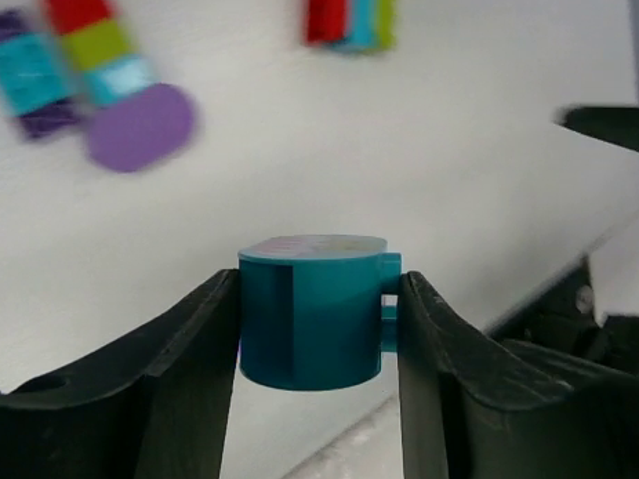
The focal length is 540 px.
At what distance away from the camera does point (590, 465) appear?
0.040 meters

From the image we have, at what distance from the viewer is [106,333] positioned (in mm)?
336

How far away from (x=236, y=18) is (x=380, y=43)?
9.9 centimetres

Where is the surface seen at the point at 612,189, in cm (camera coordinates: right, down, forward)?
(34.1, -5.8, 61.6)

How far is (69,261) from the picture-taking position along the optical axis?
1.041 ft

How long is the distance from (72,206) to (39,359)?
9.2cm

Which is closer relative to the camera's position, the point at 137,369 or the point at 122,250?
the point at 137,369

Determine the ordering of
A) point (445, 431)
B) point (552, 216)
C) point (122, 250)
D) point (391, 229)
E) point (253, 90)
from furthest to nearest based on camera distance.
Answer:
point (552, 216), point (391, 229), point (253, 90), point (122, 250), point (445, 431)

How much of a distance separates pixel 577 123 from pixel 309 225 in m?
0.232

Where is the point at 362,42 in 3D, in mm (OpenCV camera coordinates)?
(29, -134, 361)

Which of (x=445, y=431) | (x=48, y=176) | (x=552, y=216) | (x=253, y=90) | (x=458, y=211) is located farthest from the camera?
(x=552, y=216)

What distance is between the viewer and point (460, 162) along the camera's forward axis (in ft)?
1.556

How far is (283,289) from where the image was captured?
0.129 meters

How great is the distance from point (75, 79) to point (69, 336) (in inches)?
5.88

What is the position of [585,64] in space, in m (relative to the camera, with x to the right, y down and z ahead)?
(0.280, -0.184, 0.550)

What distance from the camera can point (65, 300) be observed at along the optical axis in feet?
1.050

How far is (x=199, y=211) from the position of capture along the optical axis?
354 mm

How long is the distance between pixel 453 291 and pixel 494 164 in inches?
4.91

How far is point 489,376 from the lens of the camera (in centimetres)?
7.9

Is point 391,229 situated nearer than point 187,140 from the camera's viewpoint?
No

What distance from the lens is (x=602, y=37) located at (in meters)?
0.558

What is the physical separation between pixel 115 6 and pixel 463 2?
0.284m

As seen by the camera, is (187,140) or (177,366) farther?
(187,140)
